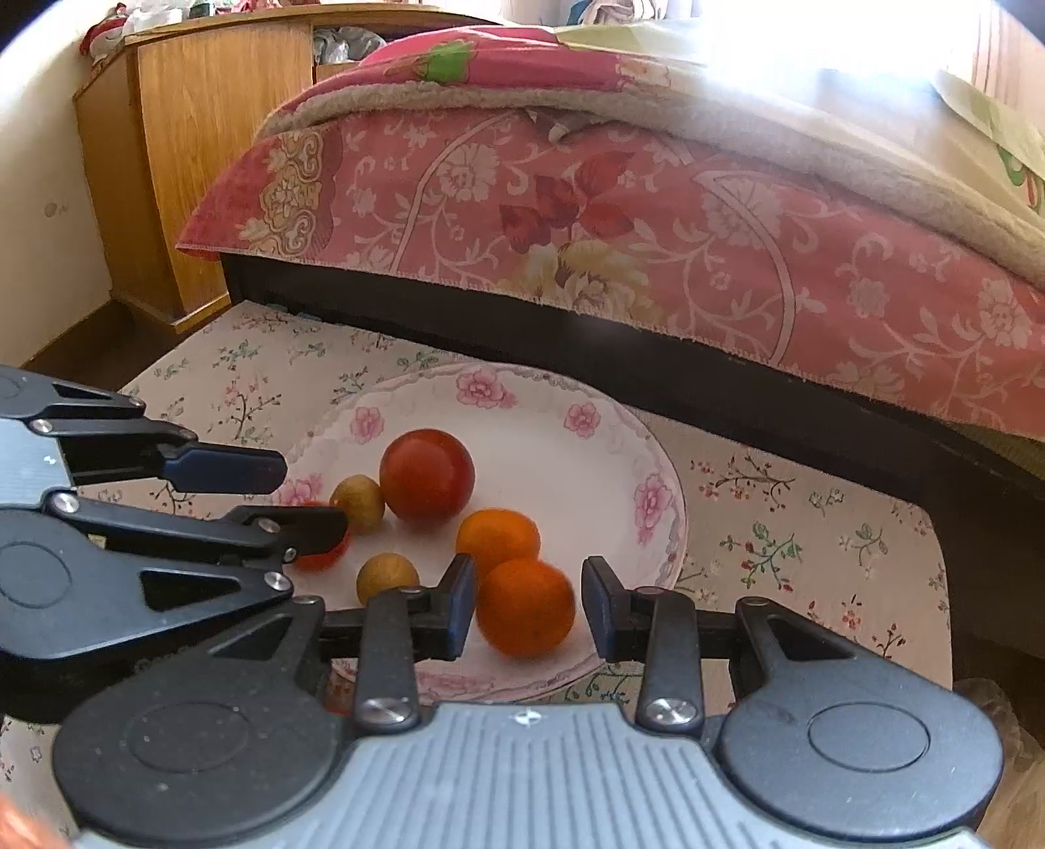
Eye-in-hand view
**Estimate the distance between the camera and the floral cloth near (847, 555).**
205 mm

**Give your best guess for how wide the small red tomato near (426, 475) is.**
41 mm

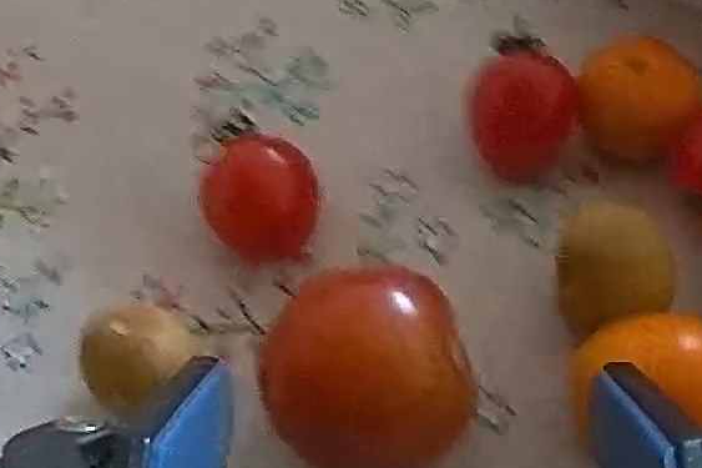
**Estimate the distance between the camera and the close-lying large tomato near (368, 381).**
161 mm

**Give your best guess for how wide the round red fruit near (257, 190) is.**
28 mm

